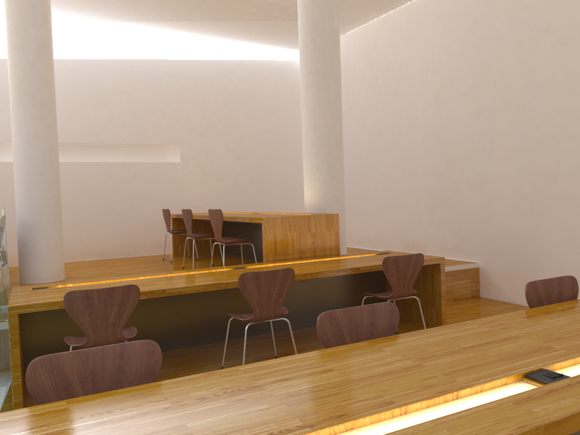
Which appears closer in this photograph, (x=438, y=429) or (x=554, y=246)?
(x=438, y=429)

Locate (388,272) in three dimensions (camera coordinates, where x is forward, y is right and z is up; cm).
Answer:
(362, 71, -39)

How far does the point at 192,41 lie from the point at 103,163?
7.63 feet

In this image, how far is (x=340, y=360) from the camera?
162 centimetres

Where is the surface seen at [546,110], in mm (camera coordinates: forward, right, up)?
(4659, 2377, 995)

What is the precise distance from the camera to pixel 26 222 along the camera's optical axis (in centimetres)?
504

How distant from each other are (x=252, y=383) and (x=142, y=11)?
6.11 m

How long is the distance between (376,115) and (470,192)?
197 cm

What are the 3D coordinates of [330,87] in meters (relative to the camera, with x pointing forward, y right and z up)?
(5.06, 0.41, 1.31)

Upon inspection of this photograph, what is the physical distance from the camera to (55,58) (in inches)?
273

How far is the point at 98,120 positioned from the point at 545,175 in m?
5.71

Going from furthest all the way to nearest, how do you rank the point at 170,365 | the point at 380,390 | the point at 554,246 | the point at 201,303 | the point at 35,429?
the point at 554,246, the point at 201,303, the point at 170,365, the point at 380,390, the point at 35,429

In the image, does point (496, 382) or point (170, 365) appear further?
point (170, 365)

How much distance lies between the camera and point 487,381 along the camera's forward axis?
1395 mm

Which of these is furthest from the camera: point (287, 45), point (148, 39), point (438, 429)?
point (287, 45)

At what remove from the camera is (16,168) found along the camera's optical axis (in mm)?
5054

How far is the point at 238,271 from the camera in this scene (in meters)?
3.76

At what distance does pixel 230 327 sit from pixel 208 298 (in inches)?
12.4

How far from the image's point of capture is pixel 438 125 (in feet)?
19.3

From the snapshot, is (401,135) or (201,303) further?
(401,135)

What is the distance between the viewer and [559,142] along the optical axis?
4.56 m

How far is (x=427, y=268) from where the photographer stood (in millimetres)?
4303

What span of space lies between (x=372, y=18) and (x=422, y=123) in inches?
69.4
